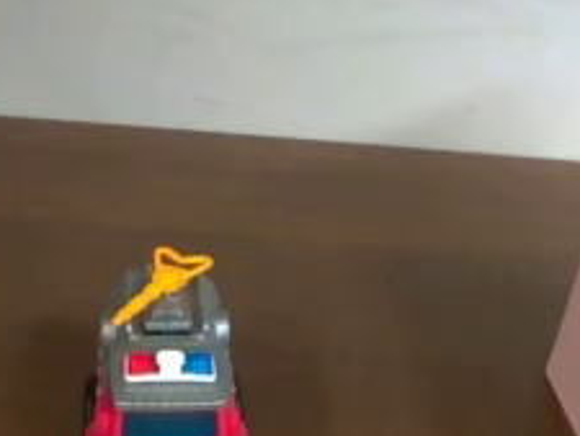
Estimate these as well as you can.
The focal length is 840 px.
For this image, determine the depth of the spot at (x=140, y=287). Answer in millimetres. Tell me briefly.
Roughly 303 mm from the viewpoint.
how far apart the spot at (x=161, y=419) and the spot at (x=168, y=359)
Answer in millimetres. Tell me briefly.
Roughly 20 mm.
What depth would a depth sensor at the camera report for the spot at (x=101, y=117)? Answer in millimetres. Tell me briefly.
632 mm, roughly.
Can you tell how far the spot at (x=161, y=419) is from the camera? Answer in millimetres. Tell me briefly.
Close to 273 mm.
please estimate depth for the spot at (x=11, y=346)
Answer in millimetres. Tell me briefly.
Looks like 385 mm.
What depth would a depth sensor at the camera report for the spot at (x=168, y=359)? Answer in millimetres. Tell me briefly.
Roughly 271 mm.
